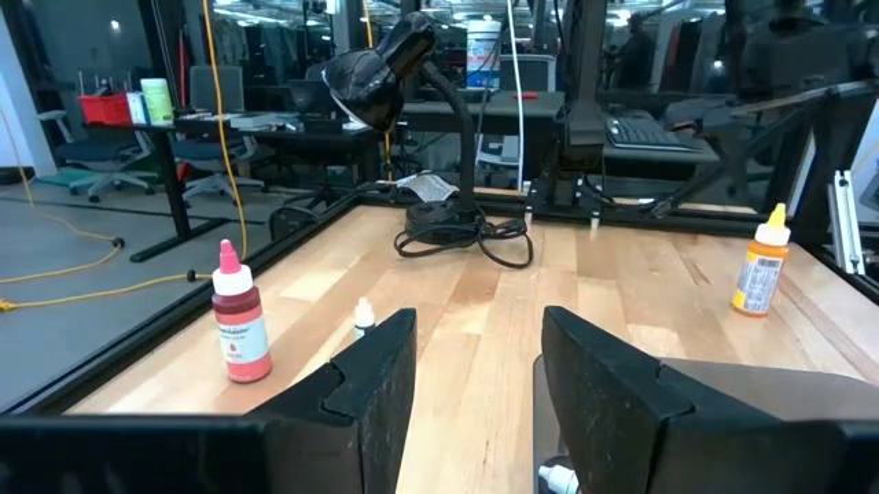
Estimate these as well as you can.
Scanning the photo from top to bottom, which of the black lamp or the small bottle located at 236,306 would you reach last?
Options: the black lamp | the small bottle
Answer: the small bottle
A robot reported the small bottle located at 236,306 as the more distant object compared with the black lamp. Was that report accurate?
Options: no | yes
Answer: no
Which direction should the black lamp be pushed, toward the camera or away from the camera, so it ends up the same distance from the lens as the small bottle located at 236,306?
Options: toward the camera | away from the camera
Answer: toward the camera
